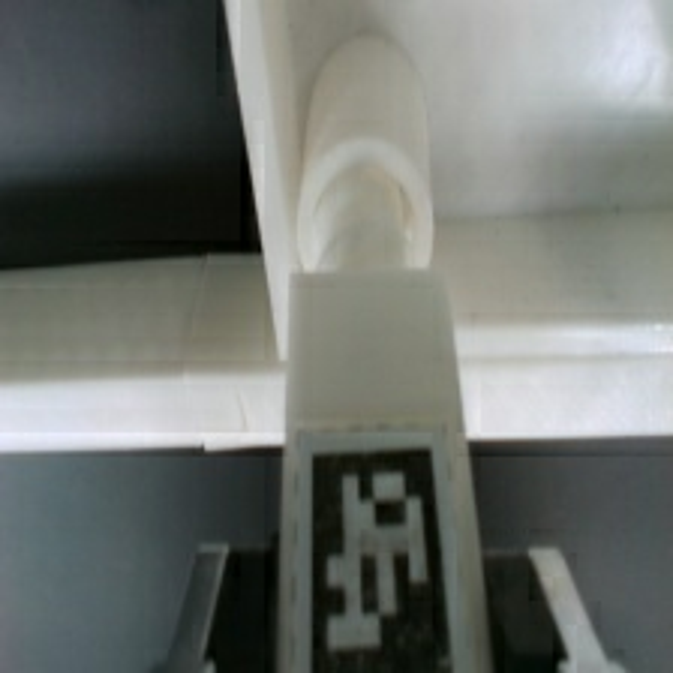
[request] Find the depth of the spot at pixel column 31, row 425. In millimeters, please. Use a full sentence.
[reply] Seen from the camera, the spot at pixel column 31, row 425 lies at a depth of 158 millimeters.
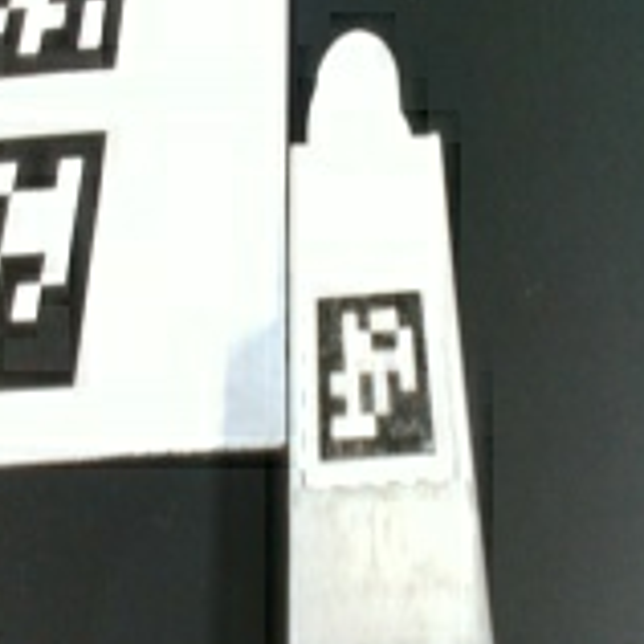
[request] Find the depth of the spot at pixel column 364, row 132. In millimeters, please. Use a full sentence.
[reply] Seen from the camera, the spot at pixel column 364, row 132 lies at a depth of 141 millimeters.
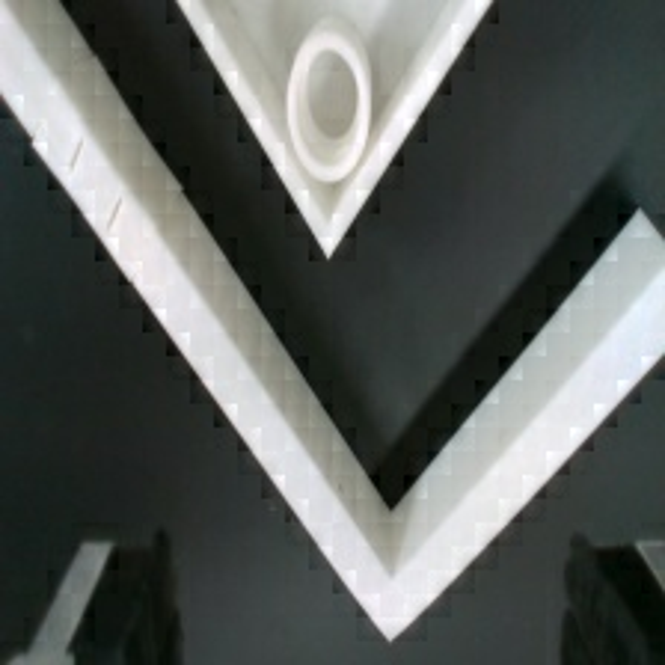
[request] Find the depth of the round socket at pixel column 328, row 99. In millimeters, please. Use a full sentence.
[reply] Seen from the camera, the round socket at pixel column 328, row 99 lies at a depth of 210 millimeters.
